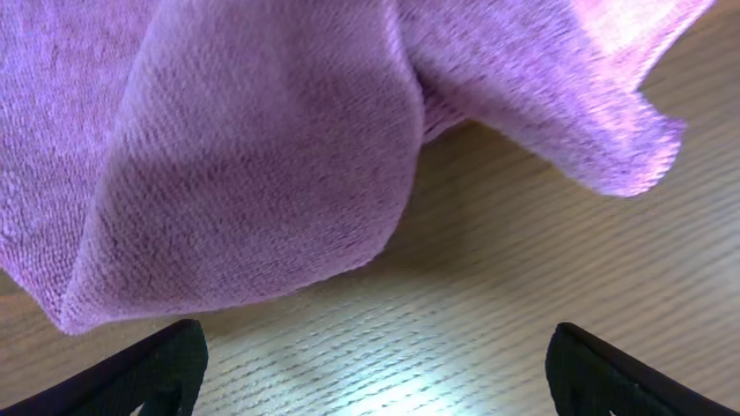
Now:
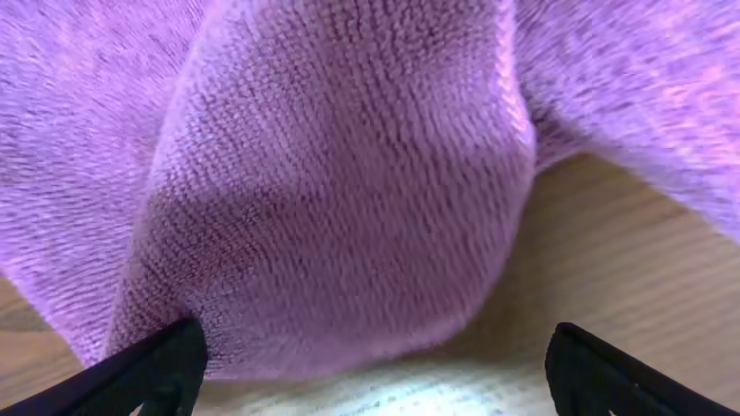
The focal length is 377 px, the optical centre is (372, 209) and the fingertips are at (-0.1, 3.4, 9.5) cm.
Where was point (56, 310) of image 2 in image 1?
[25, 267]
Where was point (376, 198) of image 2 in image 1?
[304, 149]
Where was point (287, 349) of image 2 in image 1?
[240, 291]
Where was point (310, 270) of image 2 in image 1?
[254, 223]
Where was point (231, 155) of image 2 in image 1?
[178, 119]
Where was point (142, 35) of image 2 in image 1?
[94, 28]
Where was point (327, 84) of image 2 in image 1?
[260, 58]
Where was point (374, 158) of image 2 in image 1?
[300, 115]
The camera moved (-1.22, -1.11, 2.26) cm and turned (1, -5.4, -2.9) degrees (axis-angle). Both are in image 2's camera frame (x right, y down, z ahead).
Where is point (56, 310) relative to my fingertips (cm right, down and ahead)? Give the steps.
Match in image 1: (25, 267)
Lens distortion: small
Corrected for the turn = (25, 267) rotated by (-1, 5.4, 2.9) degrees = (82, 254)
Shift in y = 254 − 310 = -56 px
Pixels from centre = 254 − 209 = 45 px
Depth = (focal length × move down − pixels from centre × move ahead) ÷ shift = (377 × (-1.11) − 45 × 2.26) ÷ (-56) = (-418.47 − 101.7) ÷ (-56) = -520.17 ÷ (-56) = 9.3 cm
Right of the camera = (x − centre x) × depth ÷ focal length = (56 − 372) × 9.3 ÷ 377 = -7.8 cm
Down from the camera = (y − centre y) × depth ÷ focal length = (310 − 209) × 9.3 ÷ 377 = 2.5 cm
Offset = (right, down, depth) − fingertips = (-7.8, 2.5, 9.3) − (-0.1, 3.4, 9.5) = (-7.7, -0.9, -0.2) cm
Between the fingers? no
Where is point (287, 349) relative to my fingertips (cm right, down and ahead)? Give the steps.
Match in image 1: (240, 291)
Lens distortion: small
Corrected for the turn = (240, 291) rotated by (-1, 5.4, 2.9) degrees = (274, 290)
Shift in y = 290 − 349 = -59 px
Pixels from centre = 290 − 209 = 81 px
Depth = (focal length × move down − pixels from centre × move ahead) ÷ shift = (377 × (-1.11) − 81 × 2.26) ÷ (-59) = (-418.47 − 183.06) ÷ (-59) = -601.53 ÷ (-59) = 10.2 cm
Right of the camera = (x − centre x) × depth ÷ focal length = (287 − 372) × 10.2 ÷ 377 = -2.3 cm
Down from the camera = (y − centre y) × depth ÷ focal length = (349 − 209) × 10.2 ÷ 377 = 3.8 cm
Offset = (right, down, depth) − fingertips = (-2.3, 3.8, 10.2) − (-0.1, 3.4, 9.5) = (-2.2, 0.4, 0.7) cm
Between the fingers? maybe
